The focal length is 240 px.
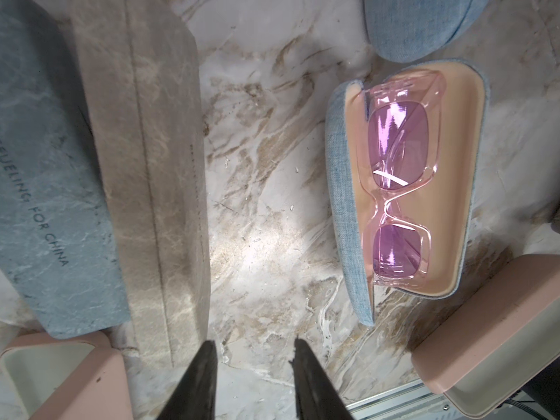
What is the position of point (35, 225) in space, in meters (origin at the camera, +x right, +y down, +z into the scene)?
(-0.123, 0.007, 0.106)

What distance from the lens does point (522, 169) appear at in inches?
9.46

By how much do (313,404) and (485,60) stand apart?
0.240m

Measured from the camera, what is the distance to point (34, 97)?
9.1 cm

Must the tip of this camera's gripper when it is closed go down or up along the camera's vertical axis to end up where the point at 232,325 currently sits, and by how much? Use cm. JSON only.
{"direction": "down", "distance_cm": 4.4}

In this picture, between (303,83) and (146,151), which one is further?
(303,83)

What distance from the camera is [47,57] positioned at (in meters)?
0.092

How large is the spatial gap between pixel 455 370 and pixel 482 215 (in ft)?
0.450

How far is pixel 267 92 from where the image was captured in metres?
0.151

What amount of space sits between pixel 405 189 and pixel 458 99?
0.054 m

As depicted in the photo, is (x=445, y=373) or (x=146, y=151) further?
(x=445, y=373)

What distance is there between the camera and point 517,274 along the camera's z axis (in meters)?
0.257

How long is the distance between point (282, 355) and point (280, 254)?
0.362 ft

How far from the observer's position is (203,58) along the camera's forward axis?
13.4cm

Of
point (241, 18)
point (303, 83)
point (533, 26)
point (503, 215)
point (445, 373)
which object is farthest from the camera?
point (503, 215)

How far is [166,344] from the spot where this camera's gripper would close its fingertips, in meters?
0.054

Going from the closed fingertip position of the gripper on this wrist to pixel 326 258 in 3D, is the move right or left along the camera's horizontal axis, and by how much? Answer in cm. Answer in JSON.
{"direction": "right", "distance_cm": 4.8}

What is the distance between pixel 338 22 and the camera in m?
0.150

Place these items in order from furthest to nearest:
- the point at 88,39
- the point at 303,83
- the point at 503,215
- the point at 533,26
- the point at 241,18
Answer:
1. the point at 503,215
2. the point at 533,26
3. the point at 303,83
4. the point at 241,18
5. the point at 88,39

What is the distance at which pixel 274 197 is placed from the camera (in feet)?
0.576

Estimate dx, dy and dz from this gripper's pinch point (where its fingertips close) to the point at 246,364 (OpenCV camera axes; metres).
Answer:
(-0.024, 0.089, 0.133)

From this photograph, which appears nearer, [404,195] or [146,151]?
[146,151]

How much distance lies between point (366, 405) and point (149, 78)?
0.399 m

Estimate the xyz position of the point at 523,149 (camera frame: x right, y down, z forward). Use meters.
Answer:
(0.211, -0.049, 0.232)

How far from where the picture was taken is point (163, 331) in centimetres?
11.0

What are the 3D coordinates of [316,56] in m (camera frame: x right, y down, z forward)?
(0.021, -0.089, 0.152)

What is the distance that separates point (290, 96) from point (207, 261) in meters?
0.116
